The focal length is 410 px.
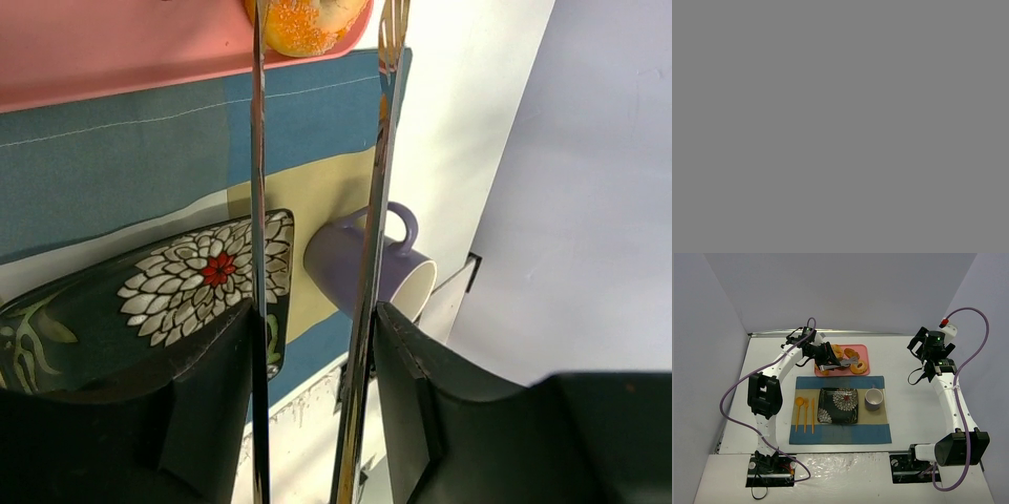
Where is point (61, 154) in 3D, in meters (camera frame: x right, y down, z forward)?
(-0.130, -0.050, 0.195)

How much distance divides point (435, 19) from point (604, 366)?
683 mm

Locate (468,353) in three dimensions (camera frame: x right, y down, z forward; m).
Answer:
(0.317, 0.221, 0.945)

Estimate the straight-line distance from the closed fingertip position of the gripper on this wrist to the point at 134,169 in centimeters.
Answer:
14.2

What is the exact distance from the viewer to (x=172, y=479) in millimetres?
72

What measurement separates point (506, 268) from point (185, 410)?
2.625ft

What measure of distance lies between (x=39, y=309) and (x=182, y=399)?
7.10 inches

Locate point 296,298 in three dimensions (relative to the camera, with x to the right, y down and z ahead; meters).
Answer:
(-0.034, 0.040, 0.405)

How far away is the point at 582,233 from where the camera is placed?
2.195 ft

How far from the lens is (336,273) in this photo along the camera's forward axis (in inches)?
14.02

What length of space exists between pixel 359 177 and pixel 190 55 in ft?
0.65

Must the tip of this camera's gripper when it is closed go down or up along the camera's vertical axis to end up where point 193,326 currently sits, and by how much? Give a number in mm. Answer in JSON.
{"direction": "down", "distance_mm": 34}

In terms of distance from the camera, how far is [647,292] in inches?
25.09

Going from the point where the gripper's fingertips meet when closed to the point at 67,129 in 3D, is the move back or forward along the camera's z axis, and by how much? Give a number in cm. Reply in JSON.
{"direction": "forward", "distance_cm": 4.3}

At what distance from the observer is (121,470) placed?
59mm

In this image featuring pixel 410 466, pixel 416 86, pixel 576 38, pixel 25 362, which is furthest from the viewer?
pixel 576 38

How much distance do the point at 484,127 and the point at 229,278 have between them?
0.41 meters

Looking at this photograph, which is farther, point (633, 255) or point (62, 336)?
point (633, 255)

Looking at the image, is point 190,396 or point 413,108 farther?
point 413,108

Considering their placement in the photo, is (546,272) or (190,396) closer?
(190,396)

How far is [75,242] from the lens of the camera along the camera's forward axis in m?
0.22

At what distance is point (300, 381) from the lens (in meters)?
0.50

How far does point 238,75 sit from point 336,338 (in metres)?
0.35

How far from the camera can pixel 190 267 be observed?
280mm

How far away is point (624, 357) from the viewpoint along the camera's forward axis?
0.70 metres

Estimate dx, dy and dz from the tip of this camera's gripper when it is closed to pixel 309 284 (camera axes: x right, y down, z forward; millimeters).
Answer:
(-17, 9, 260)

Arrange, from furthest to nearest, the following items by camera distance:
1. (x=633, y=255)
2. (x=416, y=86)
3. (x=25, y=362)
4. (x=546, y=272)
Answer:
1. (x=546, y=272)
2. (x=633, y=255)
3. (x=416, y=86)
4. (x=25, y=362)
